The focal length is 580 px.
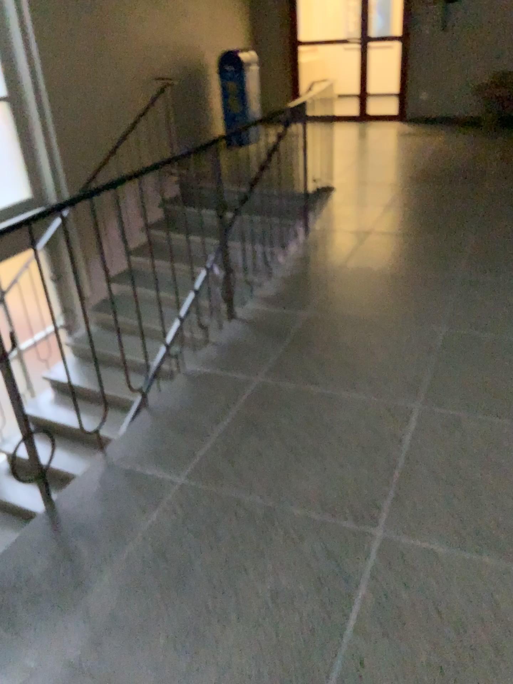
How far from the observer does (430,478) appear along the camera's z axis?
1.92 m

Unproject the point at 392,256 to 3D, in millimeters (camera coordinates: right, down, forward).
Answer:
(889, -505, 3727)

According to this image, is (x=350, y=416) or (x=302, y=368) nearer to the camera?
(x=350, y=416)

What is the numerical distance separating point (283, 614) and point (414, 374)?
4.20 ft

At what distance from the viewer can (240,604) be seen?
5.08 ft

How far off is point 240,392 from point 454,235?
2305mm

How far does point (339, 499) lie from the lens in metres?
1.86

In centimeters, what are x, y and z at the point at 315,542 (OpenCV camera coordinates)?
(18, 62, 171)

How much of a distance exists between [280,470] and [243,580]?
46 cm

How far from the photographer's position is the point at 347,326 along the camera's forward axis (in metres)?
2.92

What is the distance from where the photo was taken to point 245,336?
9.45 ft

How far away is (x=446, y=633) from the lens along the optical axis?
4.71ft

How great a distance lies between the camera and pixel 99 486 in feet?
6.62

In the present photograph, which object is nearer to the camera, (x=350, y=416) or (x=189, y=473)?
(x=189, y=473)

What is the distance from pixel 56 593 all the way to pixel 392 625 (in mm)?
920

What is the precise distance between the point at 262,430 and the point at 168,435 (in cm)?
36

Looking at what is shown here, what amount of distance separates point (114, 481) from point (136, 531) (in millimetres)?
277

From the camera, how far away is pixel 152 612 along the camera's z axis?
155cm

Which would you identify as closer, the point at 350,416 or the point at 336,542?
the point at 336,542

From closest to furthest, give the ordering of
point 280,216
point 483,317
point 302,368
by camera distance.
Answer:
point 302,368 < point 483,317 < point 280,216

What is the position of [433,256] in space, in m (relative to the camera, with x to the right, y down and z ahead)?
(1.13, -0.50, 3.67)

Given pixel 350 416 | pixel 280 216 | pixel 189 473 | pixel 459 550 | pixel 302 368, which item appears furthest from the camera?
pixel 280 216

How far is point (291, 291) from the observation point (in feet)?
11.0
